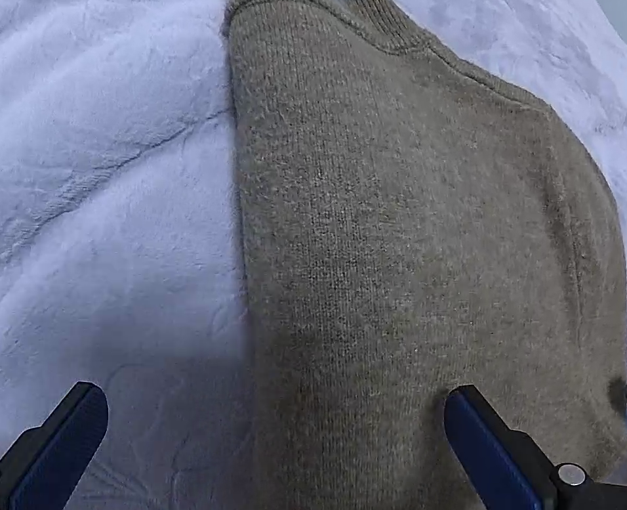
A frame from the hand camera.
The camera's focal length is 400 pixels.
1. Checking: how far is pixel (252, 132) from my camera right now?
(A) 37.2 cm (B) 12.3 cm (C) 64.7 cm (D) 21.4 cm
(B)
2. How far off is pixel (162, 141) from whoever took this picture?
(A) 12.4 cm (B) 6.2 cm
(A)
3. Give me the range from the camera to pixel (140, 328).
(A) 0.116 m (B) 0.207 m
(A)
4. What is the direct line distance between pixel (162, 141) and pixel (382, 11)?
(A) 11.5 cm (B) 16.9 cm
(A)
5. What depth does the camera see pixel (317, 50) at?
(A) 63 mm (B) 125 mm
(B)
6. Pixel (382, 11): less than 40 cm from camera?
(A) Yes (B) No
(A)
